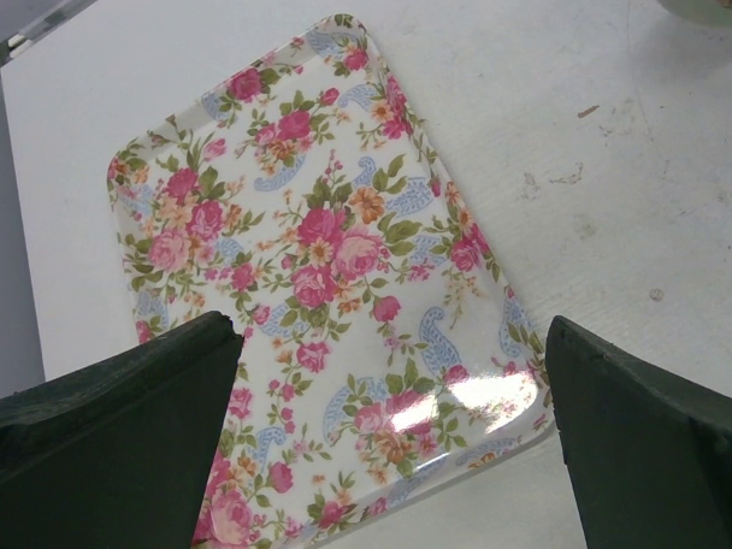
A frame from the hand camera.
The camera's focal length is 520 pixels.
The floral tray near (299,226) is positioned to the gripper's left.
